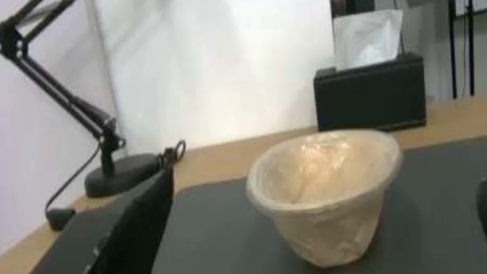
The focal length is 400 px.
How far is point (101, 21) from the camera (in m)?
0.890
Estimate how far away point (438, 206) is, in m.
0.442
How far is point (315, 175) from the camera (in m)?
0.463
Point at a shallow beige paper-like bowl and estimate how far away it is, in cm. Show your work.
Position in the image: (319, 184)
Opposite edges: (255, 163), (381, 211)
Apparent size = √((381 - 255)² + (211 - 163)²) = 135 px
Physical size ≈ 14.0 cm
Distance from the camera = focal length · physical size / apparent size = 400 · 14.0 / 135 = 41.5 cm
